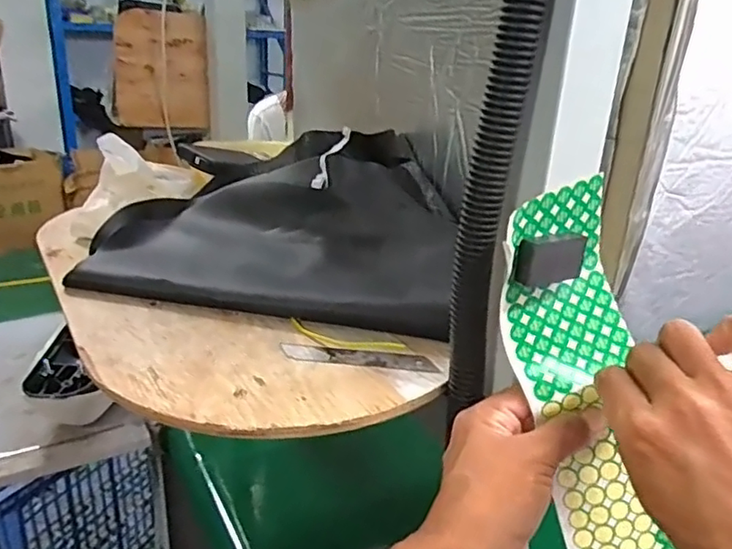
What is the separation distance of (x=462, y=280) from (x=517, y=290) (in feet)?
0.100

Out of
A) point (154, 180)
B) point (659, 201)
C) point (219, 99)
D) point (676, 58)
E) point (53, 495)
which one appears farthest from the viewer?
point (53, 495)

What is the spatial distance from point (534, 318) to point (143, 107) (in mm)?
616

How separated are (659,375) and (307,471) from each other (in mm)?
775

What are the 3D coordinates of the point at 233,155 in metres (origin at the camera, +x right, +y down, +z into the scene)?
(-0.172, -0.154, 0.751)

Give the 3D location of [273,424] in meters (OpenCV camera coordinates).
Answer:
(-0.051, 0.083, 0.320)

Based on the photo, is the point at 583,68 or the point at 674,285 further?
the point at 674,285

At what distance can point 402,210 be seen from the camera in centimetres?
49.5

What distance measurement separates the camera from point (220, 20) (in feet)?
2.323

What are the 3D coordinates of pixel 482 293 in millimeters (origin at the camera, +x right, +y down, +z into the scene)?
(66, 11, 341)

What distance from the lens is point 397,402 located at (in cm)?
34.5

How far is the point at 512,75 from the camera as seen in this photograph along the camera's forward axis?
0.298 m

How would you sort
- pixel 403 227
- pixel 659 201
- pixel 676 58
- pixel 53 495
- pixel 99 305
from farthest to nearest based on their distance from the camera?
pixel 53 495 → pixel 403 227 → pixel 99 305 → pixel 659 201 → pixel 676 58

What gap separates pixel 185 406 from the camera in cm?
33.3

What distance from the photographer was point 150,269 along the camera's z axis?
0.465 m

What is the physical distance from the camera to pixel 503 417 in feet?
1.067

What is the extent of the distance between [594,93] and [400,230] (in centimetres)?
21.6

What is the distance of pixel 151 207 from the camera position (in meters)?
0.560

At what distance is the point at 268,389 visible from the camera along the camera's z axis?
351 millimetres

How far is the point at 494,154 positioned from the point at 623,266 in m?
0.139

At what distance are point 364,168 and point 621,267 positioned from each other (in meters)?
0.226

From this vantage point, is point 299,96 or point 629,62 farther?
point 299,96

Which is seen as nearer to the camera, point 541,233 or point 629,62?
point 541,233
